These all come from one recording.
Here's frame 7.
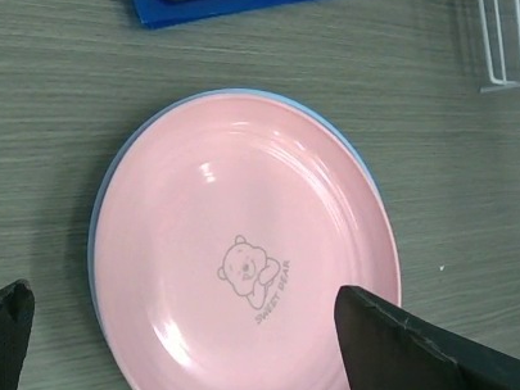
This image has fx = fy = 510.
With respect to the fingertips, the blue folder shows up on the left side of the frame.
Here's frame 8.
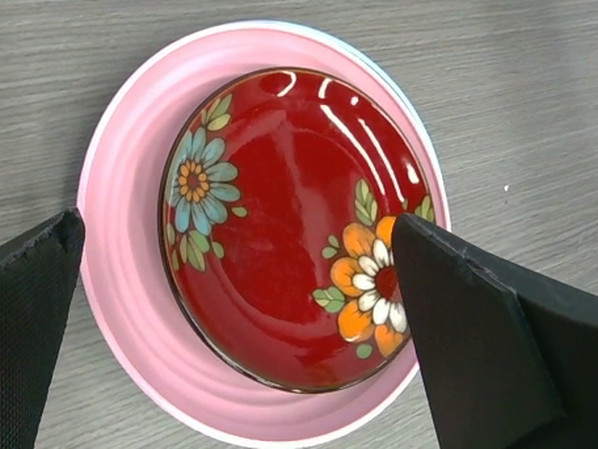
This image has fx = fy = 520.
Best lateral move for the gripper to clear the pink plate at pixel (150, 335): right.
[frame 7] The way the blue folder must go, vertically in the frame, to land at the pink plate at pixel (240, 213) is down.
